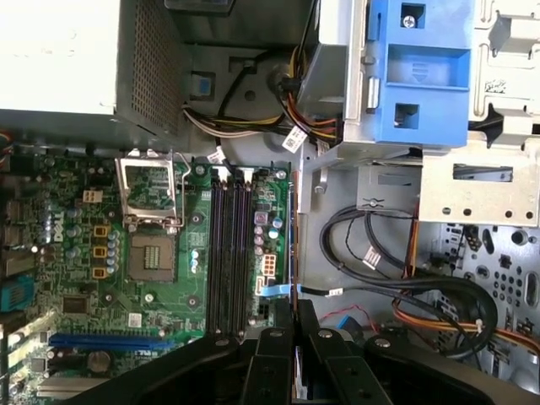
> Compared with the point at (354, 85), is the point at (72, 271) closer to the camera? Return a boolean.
False
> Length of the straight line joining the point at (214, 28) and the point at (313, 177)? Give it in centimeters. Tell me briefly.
About 15.1 cm apart.
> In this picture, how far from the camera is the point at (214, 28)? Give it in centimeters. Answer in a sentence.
The camera is 27.0 cm from the point at (214, 28).
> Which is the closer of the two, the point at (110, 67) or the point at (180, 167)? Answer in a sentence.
The nearer one is the point at (110, 67).
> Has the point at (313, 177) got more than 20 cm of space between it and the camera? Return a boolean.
True
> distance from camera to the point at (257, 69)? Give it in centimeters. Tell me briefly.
30.3 cm.
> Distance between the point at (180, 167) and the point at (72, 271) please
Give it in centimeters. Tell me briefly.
approx 13.5 cm
